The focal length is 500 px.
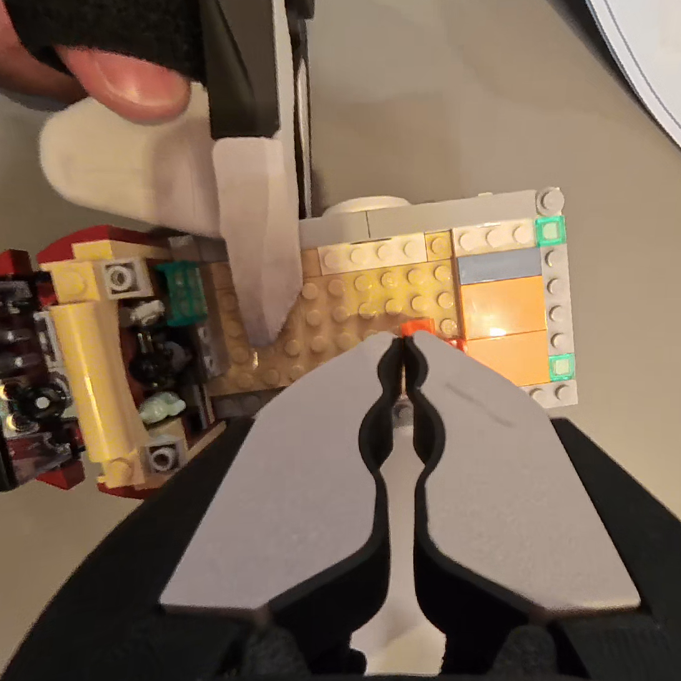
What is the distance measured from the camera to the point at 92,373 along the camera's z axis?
11.0 cm

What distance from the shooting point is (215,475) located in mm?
86

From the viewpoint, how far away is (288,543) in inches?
2.83

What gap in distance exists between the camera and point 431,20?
0.212 meters

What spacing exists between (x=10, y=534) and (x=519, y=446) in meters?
0.205

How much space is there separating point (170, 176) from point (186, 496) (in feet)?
0.275

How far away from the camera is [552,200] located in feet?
0.466

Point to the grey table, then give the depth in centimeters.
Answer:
[653, 290], 21.6 centimeters

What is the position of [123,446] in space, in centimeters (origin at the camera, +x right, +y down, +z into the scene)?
(-4.6, 2.4, 11.5)

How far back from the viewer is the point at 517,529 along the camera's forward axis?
0.227 ft

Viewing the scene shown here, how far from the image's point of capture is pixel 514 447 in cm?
8.4

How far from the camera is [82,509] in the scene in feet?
0.679

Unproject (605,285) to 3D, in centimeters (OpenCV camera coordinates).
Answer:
(12.1, -2.4, 21.5)

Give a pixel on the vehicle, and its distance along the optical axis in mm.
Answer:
(381,290), 153 mm
